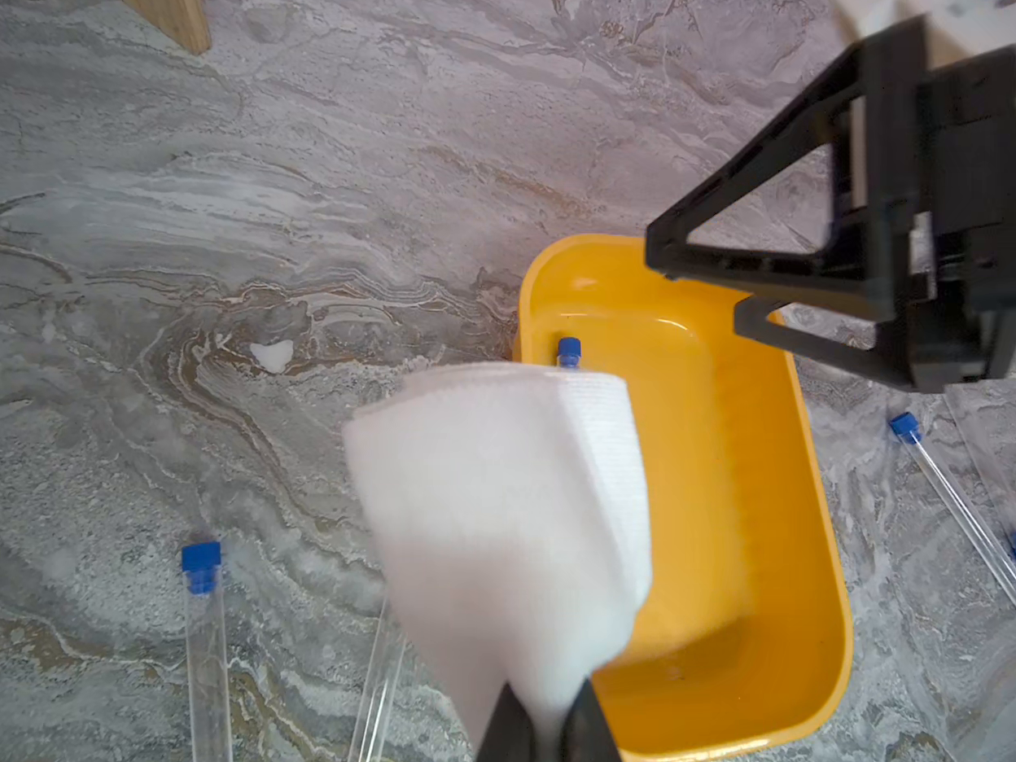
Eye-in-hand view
(1) Which is closer to the camera if you compare the blue cap at x=204, y=554 and the test tube at x=904, y=422? Reply in plain English.
Solution: That would be the blue cap.
(2) The white cloth at x=497, y=476: how wide? Reply in plain English.
Solution: Probably around 4.6 centimeters.
